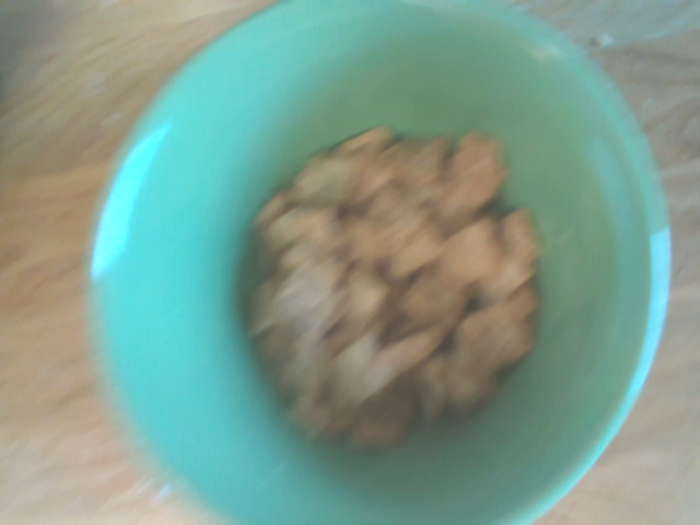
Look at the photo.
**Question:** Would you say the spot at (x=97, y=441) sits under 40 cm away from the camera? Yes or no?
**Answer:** yes

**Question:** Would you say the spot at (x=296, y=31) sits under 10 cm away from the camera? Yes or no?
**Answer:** no

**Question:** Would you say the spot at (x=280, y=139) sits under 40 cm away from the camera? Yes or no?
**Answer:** yes

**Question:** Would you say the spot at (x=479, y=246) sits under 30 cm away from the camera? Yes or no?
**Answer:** yes

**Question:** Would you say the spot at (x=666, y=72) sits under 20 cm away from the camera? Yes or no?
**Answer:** no

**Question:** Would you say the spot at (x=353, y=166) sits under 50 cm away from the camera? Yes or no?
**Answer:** yes

